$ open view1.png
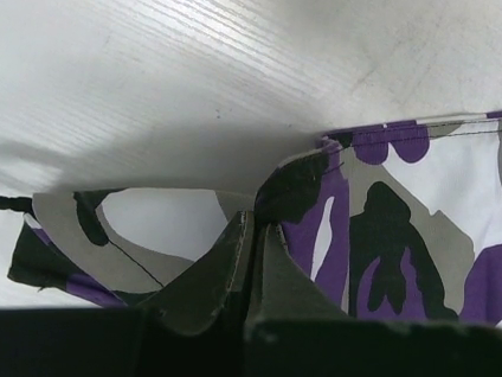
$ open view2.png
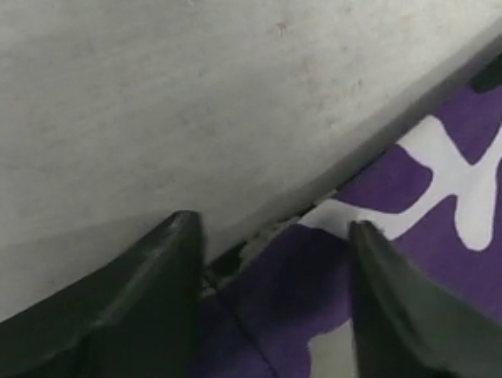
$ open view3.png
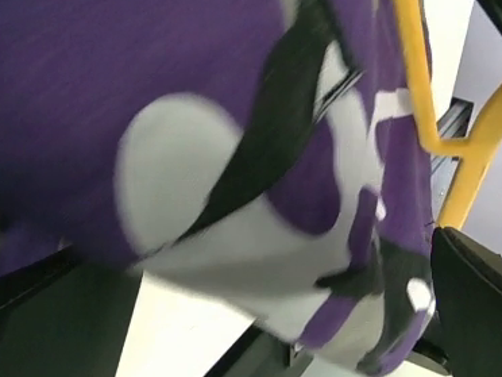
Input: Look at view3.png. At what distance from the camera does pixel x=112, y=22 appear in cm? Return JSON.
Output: {"result_cm": 7.7}
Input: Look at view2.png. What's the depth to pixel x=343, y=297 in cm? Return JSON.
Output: {"result_cm": 17.1}
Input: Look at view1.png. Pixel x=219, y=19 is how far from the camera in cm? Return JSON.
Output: {"result_cm": 22.8}
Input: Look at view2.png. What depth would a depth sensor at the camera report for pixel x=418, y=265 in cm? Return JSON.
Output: {"result_cm": 17.6}
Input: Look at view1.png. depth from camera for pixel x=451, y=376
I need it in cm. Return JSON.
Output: {"result_cm": 3.0}
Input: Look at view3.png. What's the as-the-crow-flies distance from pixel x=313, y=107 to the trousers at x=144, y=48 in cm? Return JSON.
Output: {"result_cm": 3.7}
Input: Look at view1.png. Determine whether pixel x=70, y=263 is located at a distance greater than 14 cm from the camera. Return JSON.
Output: {"result": true}
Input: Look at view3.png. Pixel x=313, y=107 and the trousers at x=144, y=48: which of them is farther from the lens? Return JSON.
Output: {"result": "pixel x=313, y=107"}
